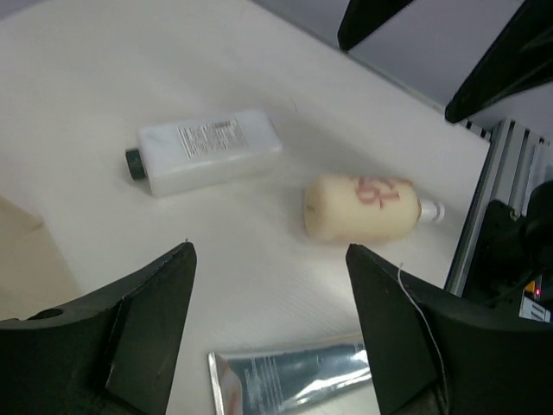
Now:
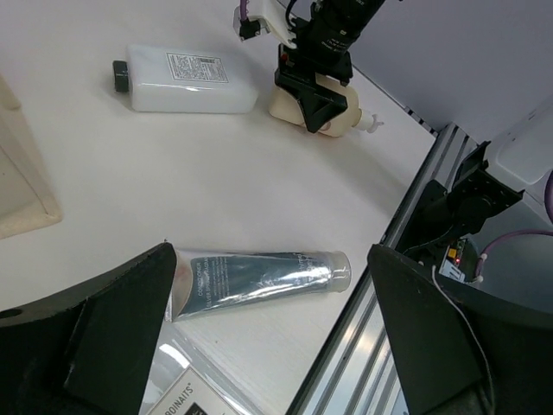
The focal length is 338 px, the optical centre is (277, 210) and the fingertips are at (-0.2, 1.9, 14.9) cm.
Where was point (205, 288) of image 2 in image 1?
[257, 398]
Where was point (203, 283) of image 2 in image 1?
[254, 392]
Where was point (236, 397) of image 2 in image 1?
out of view
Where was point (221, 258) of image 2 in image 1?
[270, 359]
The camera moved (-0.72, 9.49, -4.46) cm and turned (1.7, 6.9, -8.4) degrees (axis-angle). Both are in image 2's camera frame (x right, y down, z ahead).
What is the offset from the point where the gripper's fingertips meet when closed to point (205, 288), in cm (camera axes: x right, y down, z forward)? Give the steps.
In image 1: (257, 398)
Lens distortion: small
With the camera's turn undone = (257, 398) rotated by (-1.7, -6.9, 8.4) degrees = (186, 407)
Disparity in y = 407 - 288 = 119 px
Pixels from centre = 407 - 210 = 197 px
Depth = (focal length * move down - pixels from centre * move ahead) / disparity = (338 * 9.49 - 197 * (-4.46)) / 119 = (3207.62 - (-878.62)) / 119 = 4086.24 / 119 = 34.3 cm
Right of the camera = (x - centre x) * depth / focal length = (205 - 277) * 34.3 / 338 = -7.3 cm
Down from the camera = (y - centre y) * depth / focal length = (288 - 210) * 34.3 / 338 = 7.9 cm
Offset = (right, down, depth) - fingertips = (-7.3, 7.9, 34.3) - (-0.2, 1.9, 14.9) = (-7.1, 6.0, 19.4) cm
Between the fingers? no
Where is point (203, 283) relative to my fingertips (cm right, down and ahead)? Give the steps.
In image 1: (254, 392)
Lens distortion: small
With the camera's turn undone = (254, 392) rotated by (-1.7, -6.9, 8.4) degrees = (184, 400)
Disparity in y = 400 - 283 = 117 px
Pixels from centre = 400 - 210 = 190 px
Depth = (focal length * move down - pixels from centre * move ahead) / disparity = (338 * 9.49 - 190 * (-4.46)) / 117 = (3207.62 - (-847.4)) / 117 = 4055.02 / 117 = 34.7 cm
Right of the camera = (x - centre x) * depth / focal length = (203 - 277) * 34.7 / 338 = -7.6 cm
Down from the camera = (y - centre y) * depth / focal length = (283 - 210) * 34.7 / 338 = 7.5 cm
Offset = (right, down, depth) - fingertips = (-7.6, 7.5, 34.7) - (-0.2, 1.9, 14.9) = (-7.4, 5.6, 19.8) cm
Between the fingers? no
